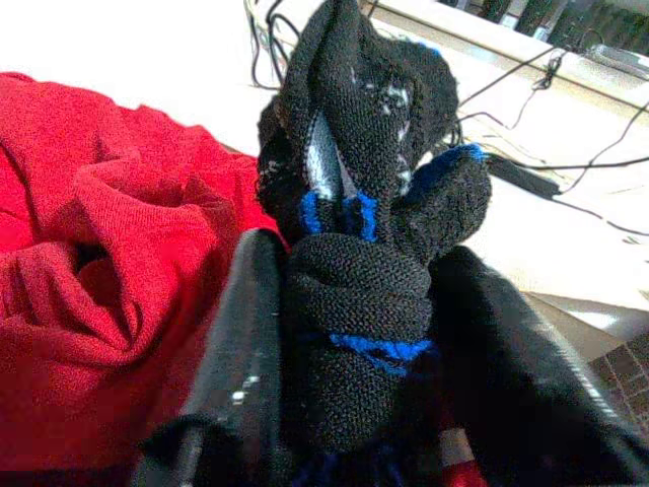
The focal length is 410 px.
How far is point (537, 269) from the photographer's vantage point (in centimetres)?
31.9

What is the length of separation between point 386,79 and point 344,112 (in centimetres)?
1.2

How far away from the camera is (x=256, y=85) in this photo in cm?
54.0

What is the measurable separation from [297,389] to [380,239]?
0.029m

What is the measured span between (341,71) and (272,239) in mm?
38

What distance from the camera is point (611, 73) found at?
0.632m

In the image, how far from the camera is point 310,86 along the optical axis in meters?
0.080

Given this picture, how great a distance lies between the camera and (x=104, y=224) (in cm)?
9.6

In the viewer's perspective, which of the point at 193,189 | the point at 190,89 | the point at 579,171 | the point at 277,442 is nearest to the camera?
the point at 277,442

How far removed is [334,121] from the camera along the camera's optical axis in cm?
7.7

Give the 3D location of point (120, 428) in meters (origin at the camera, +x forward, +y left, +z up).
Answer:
(0.087, 0.042, -0.040)

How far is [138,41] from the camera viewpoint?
365mm

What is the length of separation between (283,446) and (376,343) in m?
0.023

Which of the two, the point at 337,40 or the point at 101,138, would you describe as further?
the point at 101,138

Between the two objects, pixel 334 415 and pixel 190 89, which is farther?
pixel 190 89

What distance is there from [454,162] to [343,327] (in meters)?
0.042

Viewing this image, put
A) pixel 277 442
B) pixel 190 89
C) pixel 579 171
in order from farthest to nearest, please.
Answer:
pixel 579 171 > pixel 190 89 > pixel 277 442

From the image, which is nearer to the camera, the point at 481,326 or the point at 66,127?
the point at 481,326

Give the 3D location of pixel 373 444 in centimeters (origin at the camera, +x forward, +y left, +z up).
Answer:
(7.0, -0.9, -3.5)

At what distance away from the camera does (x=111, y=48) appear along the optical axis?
13.61 inches

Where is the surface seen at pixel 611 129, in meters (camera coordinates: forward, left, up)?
(0.654, -0.470, 0.175)

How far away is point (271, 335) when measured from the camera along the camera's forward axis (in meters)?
0.062

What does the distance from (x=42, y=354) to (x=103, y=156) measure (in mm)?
136
